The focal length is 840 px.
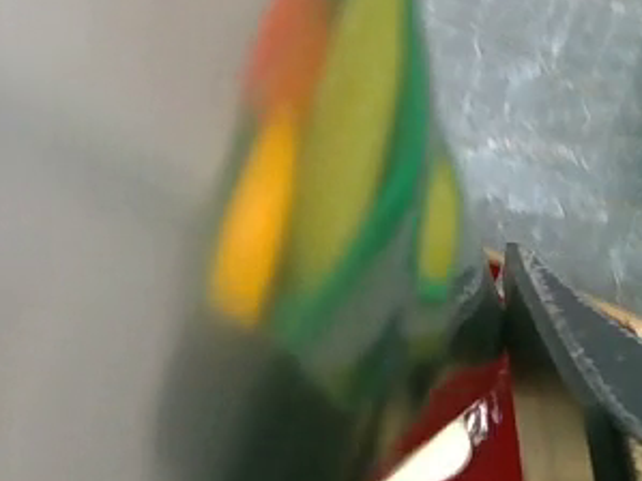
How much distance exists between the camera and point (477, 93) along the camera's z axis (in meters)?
0.312

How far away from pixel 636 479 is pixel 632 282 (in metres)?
0.240

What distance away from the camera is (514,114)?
1.011 ft

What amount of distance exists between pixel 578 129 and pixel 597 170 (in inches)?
0.69

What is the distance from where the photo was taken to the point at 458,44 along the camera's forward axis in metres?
0.320

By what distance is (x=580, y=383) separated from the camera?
0.088 metres

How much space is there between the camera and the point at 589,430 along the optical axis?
0.076m

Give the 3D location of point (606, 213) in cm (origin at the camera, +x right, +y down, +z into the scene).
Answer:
(10.2, -0.9, 29.2)

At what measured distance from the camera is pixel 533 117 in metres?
0.307

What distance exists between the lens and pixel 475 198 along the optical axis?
0.300m

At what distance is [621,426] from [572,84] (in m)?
0.256

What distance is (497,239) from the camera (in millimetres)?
294

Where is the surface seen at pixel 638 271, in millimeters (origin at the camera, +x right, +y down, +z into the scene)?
(111, 11, 284)

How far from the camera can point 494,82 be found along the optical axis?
313 mm

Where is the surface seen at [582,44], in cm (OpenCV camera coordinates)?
(10.2, -7.6, 31.3)
